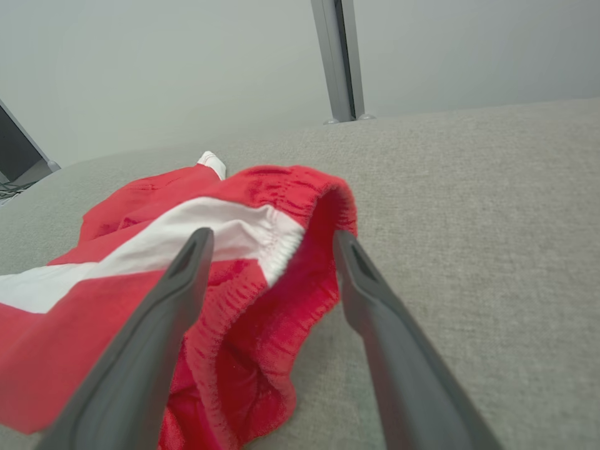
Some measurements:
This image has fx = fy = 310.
> Does the camera see pixel column 413, row 42 at a greater distance than pixel column 74, row 44? True or false?
False.
> Does the camera see pixel column 405, row 210 at a greater distance than pixel column 139, row 107? True or false?
False.
> Does the camera see pixel column 485, row 383 at a greater distance than pixel column 494, row 302? True or false?
False.
> Camera-to-pixel column 249, row 201 range in centimetres?
The camera is 11.2cm from pixel column 249, row 201.
